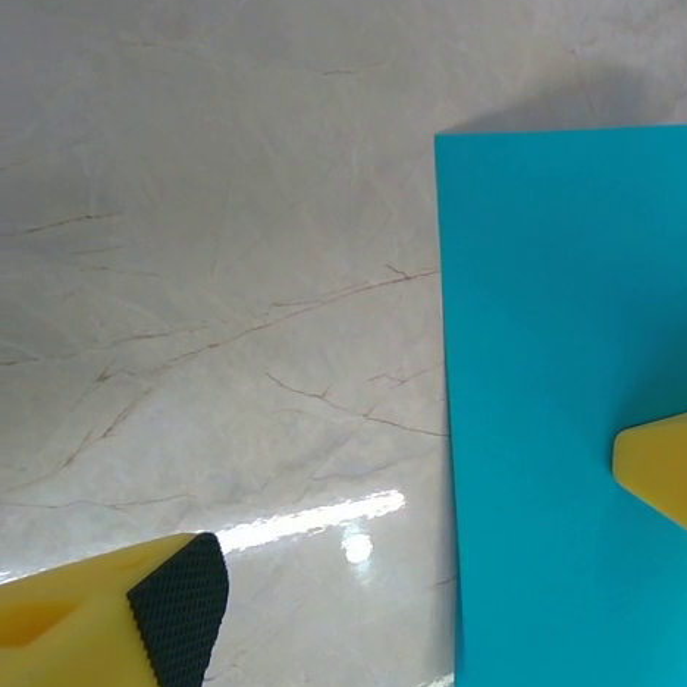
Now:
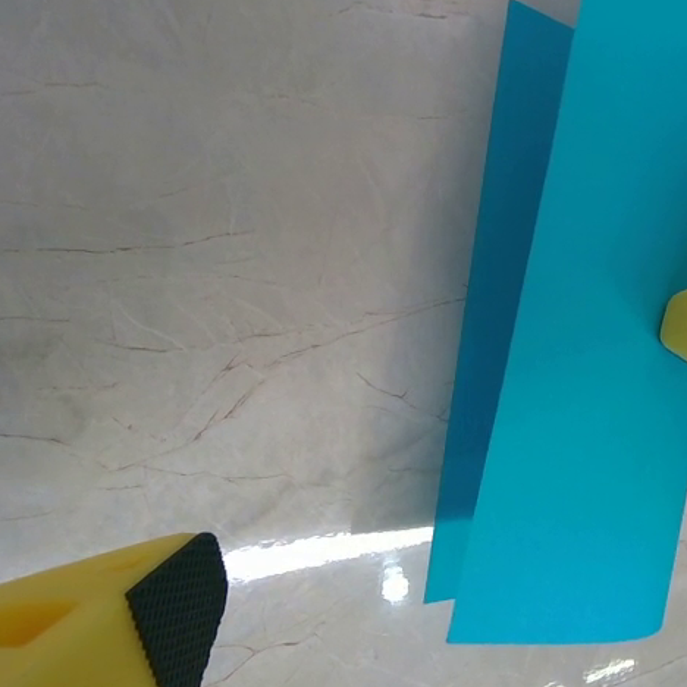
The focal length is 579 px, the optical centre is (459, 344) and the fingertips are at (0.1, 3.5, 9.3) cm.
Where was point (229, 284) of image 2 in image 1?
[95, 277]
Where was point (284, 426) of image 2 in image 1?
[179, 440]
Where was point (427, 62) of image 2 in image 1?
[332, 5]
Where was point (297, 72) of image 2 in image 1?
[164, 15]
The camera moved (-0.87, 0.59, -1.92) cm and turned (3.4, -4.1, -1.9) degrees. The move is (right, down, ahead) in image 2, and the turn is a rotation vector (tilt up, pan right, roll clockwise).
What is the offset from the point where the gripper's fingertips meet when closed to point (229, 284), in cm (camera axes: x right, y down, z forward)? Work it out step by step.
In image 1: (95, 277)
Lens distortion: small
With the camera's turn undone = (95, 277) rotated by (-3.4, 4.1, 1.9) degrees = (154, 303)
Shift in x = 154 - 229 = -75 px
Pixels from centre = 154 - 459 = -305 px
Depth = (focal length * move right - pixels from centre * move ahead) / shift = (579 * (-0.87) - (-305) * (-1.92)) / (-75) = (-503.73 - 585.6) / (-75) = -1089.33 / (-75) = 14.5 cm
Right of the camera = (x - centre x) * depth / focal length = (229 - 459) * 14.5 / 579 = -5.8 cm
Down from the camera = (y - centre y) * depth / focal length = (284 - 344) * 14.5 / 579 = -1.5 cm
Offset = (right, down, depth) - fingertips = (-5.8, -1.5, 14.5) - (0.1, 3.5, 9.3) = (-5.9, -5.0, 5.2) cm
Between the fingers? no
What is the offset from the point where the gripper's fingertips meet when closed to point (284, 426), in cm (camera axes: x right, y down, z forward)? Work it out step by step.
In image 1: (179, 440)
Lens distortion: small
With the camera's turn undone = (179, 440) rotated by (-3.4, 4.1, 1.9) degrees = (222, 464)
Shift in x = 222 - 284 = -62 px
Pixels from centre = 222 - 459 = -237 px
Depth = (focal length * move right - pixels from centre * move ahead) / shift = (579 * (-0.87) - (-237) * (-1.92)) / (-62) = (-503.73 - 455.04) / (-62) = -958.77 / (-62) = 15.5 cm
Right of the camera = (x - centre x) * depth / focal length = (284 - 459) * 15.5 / 579 = -4.7 cm
Down from the camera = (y - centre y) * depth / focal length = (426 - 344) * 15.5 / 579 = 2.2 cm
Offset = (right, down, depth) - fingertips = (-4.7, 2.2, 15.5) - (0.1, 3.5, 9.3) = (-4.8, -1.3, 6.2) cm
Between the fingers? no
